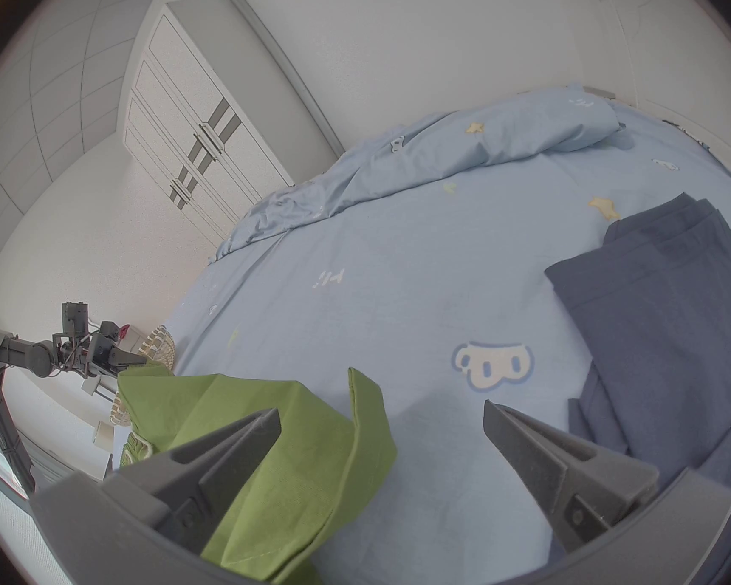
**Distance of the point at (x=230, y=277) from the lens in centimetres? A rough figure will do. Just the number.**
61

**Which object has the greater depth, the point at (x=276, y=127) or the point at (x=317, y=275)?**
point at (x=276, y=127)

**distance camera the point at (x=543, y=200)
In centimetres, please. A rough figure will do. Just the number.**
19

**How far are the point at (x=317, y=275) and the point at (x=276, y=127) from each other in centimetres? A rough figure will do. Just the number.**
123

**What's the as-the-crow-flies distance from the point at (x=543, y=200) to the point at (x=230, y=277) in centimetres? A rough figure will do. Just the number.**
74

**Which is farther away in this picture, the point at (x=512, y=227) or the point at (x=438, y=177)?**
point at (x=438, y=177)

